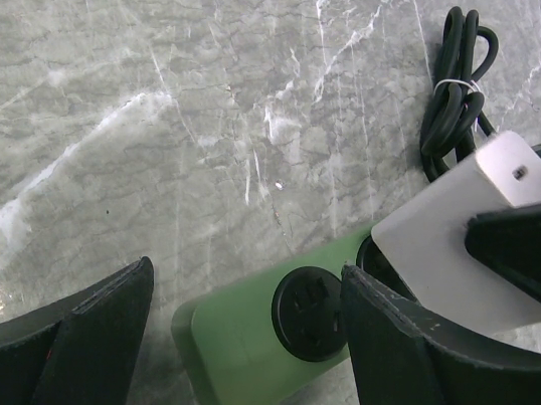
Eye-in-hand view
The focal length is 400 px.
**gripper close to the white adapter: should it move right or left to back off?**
Left

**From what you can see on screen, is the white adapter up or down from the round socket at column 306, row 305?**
Up

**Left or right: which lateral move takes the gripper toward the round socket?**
Right

